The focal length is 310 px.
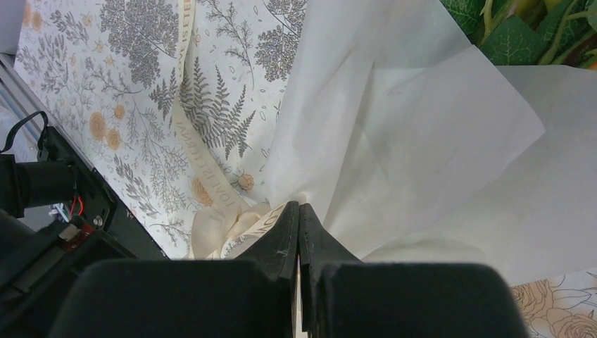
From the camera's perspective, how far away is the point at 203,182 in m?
0.322

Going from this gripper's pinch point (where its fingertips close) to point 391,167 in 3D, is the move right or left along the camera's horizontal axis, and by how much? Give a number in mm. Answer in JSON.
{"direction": "right", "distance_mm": 57}

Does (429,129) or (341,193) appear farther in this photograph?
(341,193)

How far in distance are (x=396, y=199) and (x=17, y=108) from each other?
0.667 m

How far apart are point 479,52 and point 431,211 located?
0.091 metres

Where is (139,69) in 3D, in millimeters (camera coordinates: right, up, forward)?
(-198, 126, 369)

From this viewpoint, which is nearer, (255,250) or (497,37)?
(255,250)

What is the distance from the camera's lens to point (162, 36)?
1.130 feet

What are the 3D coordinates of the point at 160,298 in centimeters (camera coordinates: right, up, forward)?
(-1.4, -1.3, 3.1)

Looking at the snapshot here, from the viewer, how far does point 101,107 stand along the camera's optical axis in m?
0.413

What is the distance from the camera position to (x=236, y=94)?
30.3 cm

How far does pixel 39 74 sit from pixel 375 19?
56.4 cm

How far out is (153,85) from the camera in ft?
1.178

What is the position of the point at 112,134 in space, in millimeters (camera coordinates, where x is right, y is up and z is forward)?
(-253, 51, 405)

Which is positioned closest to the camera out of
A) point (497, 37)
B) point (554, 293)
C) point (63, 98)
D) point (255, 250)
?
point (255, 250)

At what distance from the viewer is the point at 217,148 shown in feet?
1.057

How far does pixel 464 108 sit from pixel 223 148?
0.230m

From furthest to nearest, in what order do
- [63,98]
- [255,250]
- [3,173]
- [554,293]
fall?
1. [63,98]
2. [3,173]
3. [554,293]
4. [255,250]

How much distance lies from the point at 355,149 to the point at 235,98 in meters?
0.160

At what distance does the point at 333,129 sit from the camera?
18.2 centimetres

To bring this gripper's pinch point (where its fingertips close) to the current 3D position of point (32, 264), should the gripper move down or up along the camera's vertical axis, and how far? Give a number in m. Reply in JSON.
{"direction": "down", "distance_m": 0.034}

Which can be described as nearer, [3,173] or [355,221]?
[355,221]

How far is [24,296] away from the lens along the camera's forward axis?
162mm

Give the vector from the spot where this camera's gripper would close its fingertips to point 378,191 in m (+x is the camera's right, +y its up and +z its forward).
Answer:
(0.049, 0.006, 0.042)

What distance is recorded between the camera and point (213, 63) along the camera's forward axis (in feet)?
1.029

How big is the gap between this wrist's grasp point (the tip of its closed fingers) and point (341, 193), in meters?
0.055

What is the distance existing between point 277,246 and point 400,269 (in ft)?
0.197
